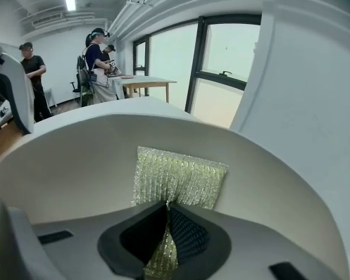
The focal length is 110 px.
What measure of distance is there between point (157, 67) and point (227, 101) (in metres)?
1.836

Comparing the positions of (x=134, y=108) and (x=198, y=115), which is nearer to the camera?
(x=134, y=108)

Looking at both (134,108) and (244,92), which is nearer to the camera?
(134,108)

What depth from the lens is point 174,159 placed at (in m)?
0.121

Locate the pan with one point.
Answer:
[72, 164]

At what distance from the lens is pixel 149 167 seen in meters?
0.118

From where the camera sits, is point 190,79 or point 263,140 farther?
point 190,79

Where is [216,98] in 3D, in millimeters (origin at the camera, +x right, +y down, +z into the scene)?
(590, -592, 1444)

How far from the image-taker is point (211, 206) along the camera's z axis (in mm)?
113

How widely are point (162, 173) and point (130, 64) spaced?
13.042 ft

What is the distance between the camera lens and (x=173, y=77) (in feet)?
6.382

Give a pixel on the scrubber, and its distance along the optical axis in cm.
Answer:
(182, 179), 11.7 cm

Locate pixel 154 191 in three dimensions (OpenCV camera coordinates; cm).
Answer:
(-2.5, 6.0, 11.5)

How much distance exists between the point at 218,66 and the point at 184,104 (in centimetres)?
86.2

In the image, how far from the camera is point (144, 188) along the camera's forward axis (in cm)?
11.5

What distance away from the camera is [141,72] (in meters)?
2.774

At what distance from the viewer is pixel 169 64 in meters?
1.920

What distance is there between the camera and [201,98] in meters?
1.640

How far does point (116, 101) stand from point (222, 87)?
1359 mm
